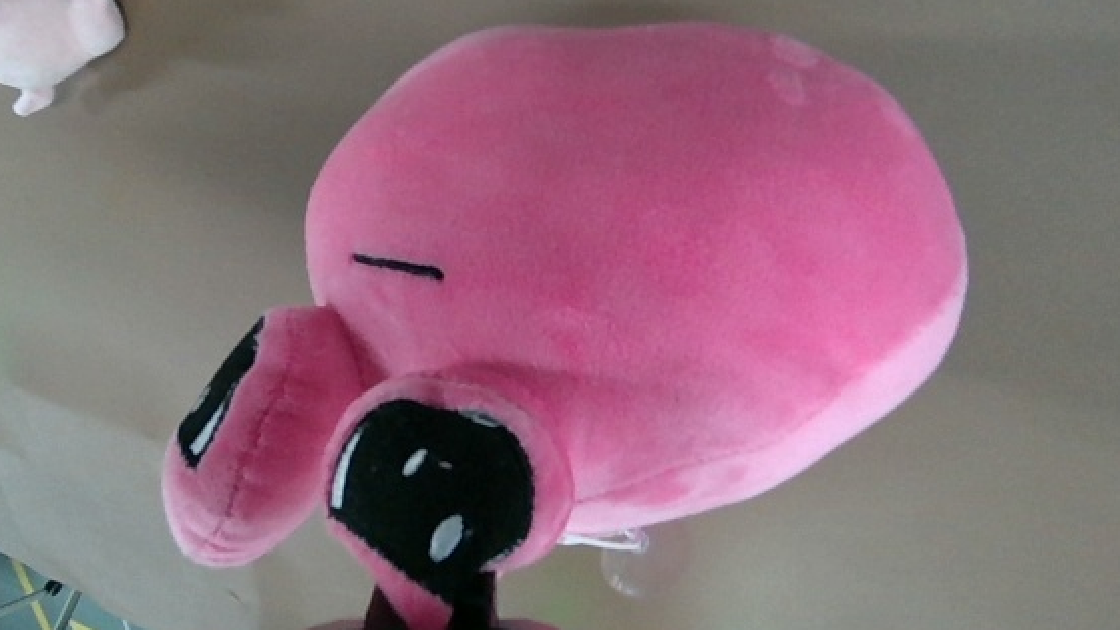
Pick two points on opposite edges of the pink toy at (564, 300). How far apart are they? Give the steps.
True size ≈ 19.5 cm
Endpoints: (200, 558), (873, 82)
Size in the image = √((873 − 200)² + (558 − 82)²) = 824 px
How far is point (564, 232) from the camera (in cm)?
16.9
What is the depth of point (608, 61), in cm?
20.3
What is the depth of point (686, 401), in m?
0.162
